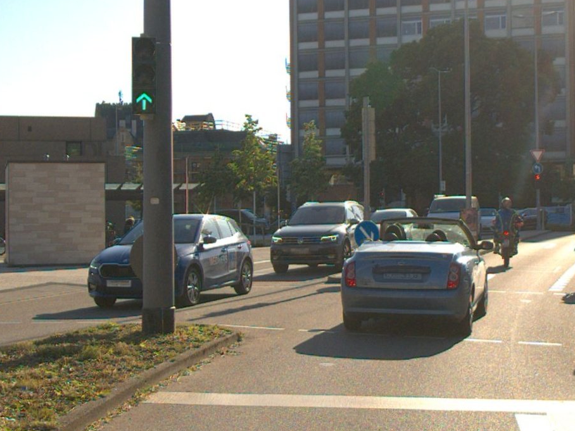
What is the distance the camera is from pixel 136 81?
1103 cm

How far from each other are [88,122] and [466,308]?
56715 millimetres

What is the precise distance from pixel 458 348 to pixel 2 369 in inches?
205

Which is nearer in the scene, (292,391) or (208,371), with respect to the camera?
(292,391)

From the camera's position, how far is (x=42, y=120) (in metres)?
65.8

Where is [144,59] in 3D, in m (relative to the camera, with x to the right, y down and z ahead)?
(-1.56, -1.62, 11.08)

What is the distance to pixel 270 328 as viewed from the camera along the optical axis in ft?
43.2

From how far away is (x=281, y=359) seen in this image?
10441mm

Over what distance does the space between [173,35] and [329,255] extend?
1362 centimetres

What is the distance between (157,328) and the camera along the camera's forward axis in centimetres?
1122

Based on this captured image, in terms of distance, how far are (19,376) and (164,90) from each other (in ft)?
13.4

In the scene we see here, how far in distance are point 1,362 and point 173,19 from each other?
4270mm

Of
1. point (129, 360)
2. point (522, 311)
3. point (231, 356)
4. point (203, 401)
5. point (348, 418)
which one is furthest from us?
point (522, 311)

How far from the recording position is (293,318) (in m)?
14.4

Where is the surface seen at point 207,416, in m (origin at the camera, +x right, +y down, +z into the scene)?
(-0.60, 1.42, 7.61)

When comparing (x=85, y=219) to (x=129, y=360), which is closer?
(x=129, y=360)

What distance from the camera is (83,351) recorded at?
9705 millimetres

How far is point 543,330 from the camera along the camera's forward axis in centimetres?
1349

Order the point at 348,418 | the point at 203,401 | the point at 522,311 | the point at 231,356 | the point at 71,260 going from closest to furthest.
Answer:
the point at 348,418, the point at 203,401, the point at 231,356, the point at 522,311, the point at 71,260

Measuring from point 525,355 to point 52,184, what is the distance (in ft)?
67.0

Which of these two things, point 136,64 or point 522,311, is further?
point 522,311

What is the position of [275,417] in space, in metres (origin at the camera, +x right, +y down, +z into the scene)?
(-0.09, 1.41, 7.49)

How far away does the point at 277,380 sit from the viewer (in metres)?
9.32
